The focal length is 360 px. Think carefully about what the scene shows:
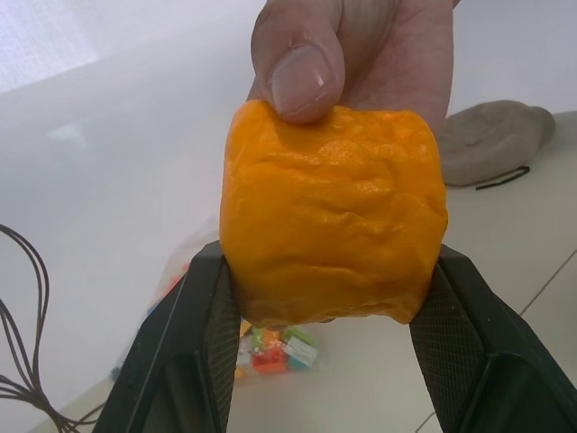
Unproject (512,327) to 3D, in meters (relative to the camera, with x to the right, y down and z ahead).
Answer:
(0.041, 0.020, 0.065)

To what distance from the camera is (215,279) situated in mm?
73

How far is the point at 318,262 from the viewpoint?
0.07m

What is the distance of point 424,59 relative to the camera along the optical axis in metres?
0.11

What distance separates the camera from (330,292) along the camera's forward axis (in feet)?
0.26

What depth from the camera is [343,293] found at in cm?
7.8

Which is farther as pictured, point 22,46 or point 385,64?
point 22,46

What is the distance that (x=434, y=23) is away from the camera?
0.375 ft

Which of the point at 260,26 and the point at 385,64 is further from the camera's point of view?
the point at 385,64

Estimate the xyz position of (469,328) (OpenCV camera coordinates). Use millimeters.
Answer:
(33, 21, 66)

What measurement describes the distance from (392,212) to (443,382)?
38 mm

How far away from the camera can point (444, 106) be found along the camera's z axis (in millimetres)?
120

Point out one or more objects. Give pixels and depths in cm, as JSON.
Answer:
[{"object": "blocky yellow-orange matte fruit", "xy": [334, 212], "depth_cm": 7.5}]

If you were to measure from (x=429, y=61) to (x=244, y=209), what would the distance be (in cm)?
8.3

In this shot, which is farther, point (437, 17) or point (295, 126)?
point (437, 17)

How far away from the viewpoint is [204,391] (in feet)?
0.21

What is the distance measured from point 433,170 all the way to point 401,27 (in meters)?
0.06

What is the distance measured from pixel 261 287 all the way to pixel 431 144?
5.1cm
